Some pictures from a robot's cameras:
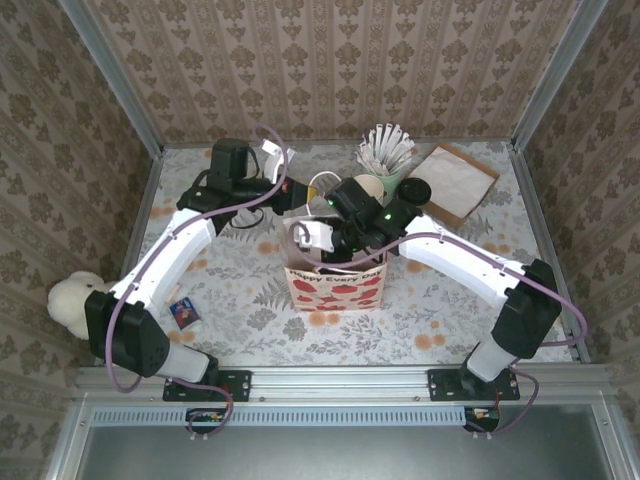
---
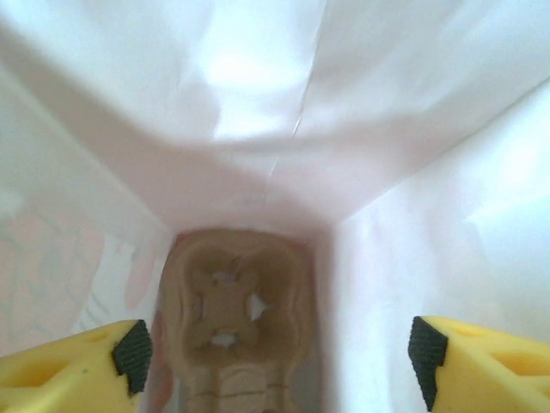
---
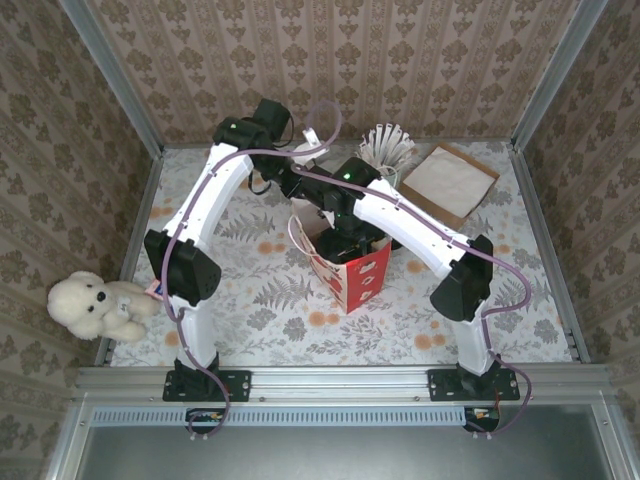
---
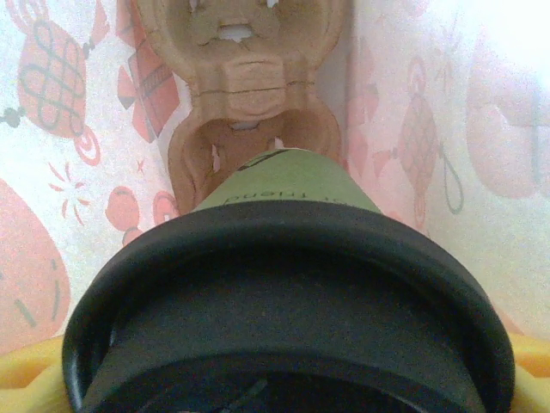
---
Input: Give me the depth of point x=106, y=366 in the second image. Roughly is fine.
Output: The image puts point x=106, y=366 in the second image at a depth of 72 millimeters.
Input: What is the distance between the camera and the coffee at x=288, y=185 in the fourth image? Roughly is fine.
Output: The coffee at x=288, y=185 in the fourth image lies at roughly 81 millimeters from the camera.
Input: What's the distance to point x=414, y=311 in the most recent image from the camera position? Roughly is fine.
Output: The camera sees point x=414, y=311 in the most recent image at a depth of 54 millimeters.
